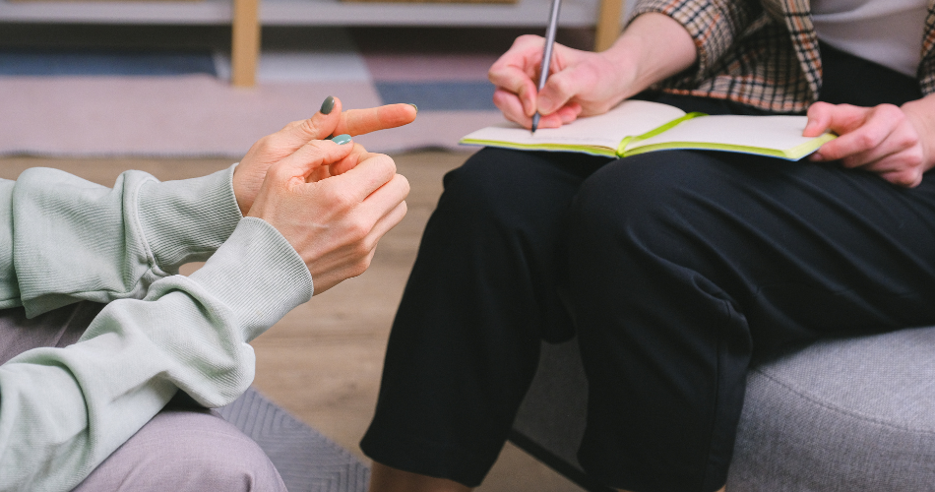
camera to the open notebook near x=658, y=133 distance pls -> Around 1.024 m.
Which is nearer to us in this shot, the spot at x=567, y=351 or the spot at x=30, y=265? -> The spot at x=30, y=265.
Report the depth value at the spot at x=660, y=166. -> Around 0.936 m.
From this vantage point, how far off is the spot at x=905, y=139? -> Around 0.932 m.
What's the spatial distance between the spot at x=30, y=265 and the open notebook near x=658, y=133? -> Around 0.482 m.
